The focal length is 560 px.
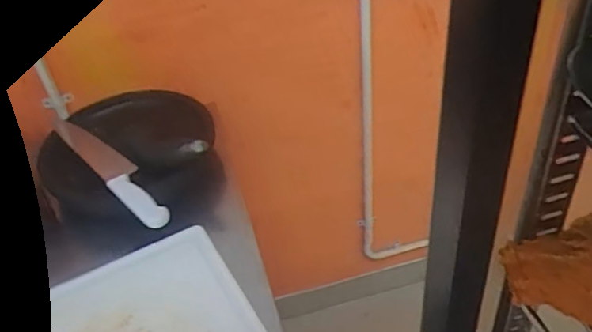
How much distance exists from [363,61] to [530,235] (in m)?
1.026

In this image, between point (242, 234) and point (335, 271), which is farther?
point (335, 271)

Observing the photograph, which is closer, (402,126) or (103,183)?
(103,183)

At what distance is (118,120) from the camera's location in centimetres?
106.6

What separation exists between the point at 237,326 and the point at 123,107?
579 millimetres

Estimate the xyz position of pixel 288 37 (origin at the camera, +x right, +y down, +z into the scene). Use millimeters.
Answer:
(-17, -283, 1236)

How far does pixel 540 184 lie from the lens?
322 mm

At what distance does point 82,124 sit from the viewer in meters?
1.054

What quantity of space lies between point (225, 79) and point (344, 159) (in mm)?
435

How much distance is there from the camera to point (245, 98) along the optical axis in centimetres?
132.2

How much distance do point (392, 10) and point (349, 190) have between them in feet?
1.890

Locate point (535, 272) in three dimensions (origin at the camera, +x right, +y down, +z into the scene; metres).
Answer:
(0.135, 0.060, 0.317)

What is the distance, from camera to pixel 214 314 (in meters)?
0.749

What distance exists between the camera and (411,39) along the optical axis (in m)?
1.239

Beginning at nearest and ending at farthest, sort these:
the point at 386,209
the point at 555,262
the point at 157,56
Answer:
1. the point at 555,262
2. the point at 157,56
3. the point at 386,209

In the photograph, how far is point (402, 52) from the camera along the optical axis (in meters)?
1.277

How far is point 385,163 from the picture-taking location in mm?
1553

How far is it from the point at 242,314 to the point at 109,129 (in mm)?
473

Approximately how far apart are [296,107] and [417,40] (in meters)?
0.335

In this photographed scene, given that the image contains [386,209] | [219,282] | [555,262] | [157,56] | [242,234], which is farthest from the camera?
[386,209]

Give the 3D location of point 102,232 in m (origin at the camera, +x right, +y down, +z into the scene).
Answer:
(-0.300, 0.102, 0.871)

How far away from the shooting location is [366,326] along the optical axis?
1.844 m

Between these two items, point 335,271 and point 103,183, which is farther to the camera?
point 335,271
